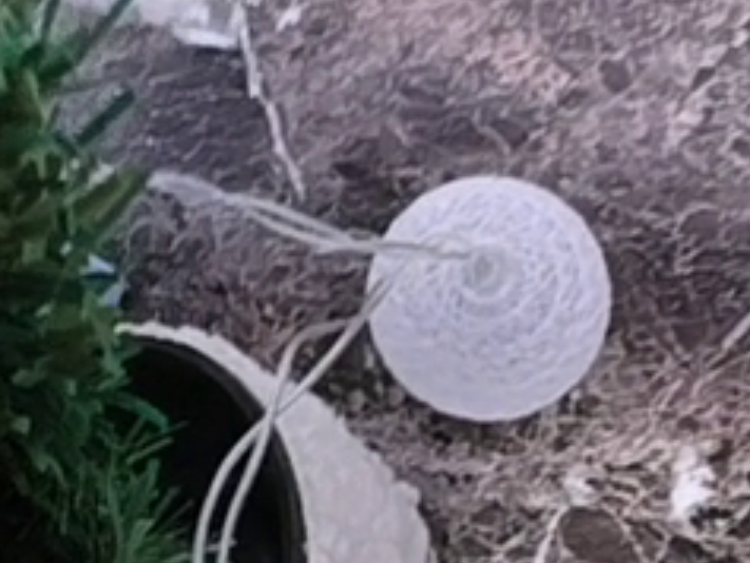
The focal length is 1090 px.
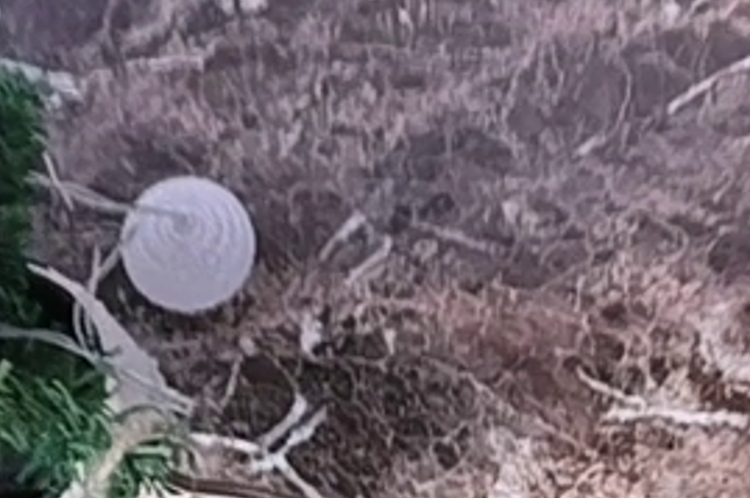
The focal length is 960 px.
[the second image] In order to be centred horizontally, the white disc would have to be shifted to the right.
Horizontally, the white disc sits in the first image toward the right.
